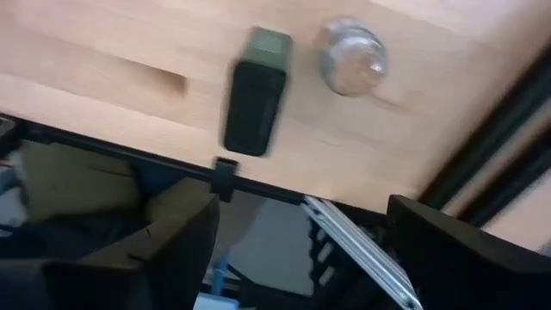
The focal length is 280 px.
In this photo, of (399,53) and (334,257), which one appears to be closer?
(399,53)

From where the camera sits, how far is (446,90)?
0.226 m

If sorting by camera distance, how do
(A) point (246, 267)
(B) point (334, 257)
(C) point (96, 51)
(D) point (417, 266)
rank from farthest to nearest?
(A) point (246, 267) → (B) point (334, 257) → (C) point (96, 51) → (D) point (417, 266)

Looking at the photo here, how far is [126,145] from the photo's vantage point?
0.911ft

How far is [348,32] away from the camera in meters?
0.170

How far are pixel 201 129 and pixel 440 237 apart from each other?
0.736 ft

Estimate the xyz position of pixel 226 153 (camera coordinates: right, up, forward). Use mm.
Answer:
(-50, 3, 277)

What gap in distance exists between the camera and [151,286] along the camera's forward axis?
0.061 metres

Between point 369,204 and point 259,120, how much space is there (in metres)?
0.201

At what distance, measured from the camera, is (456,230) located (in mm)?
73

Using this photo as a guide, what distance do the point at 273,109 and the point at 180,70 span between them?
11.6 centimetres

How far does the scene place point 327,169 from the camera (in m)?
0.282

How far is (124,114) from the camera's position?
0.257 meters

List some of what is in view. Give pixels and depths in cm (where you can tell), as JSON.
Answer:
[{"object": "dark rectangular tin", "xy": [256, 102], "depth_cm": 15.3}, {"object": "clear-topped jar", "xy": [353, 56]}]

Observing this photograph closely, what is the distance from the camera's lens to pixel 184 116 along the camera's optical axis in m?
0.255

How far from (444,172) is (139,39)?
11.63 inches

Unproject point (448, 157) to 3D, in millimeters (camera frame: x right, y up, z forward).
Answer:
(163, -1, 265)
